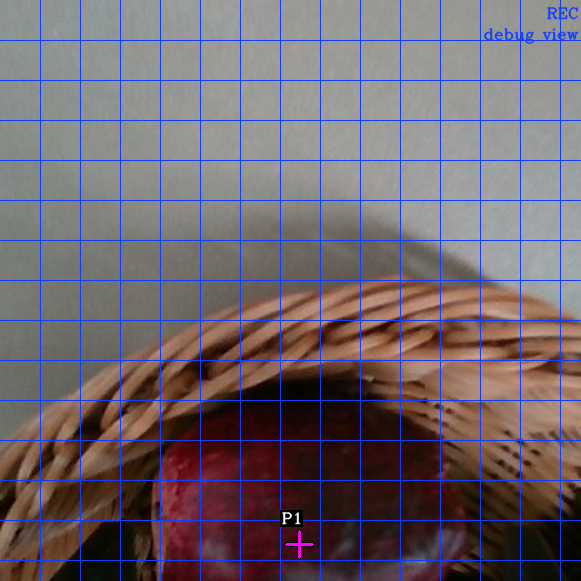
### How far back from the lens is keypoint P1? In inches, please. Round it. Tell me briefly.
5 in, roughly.

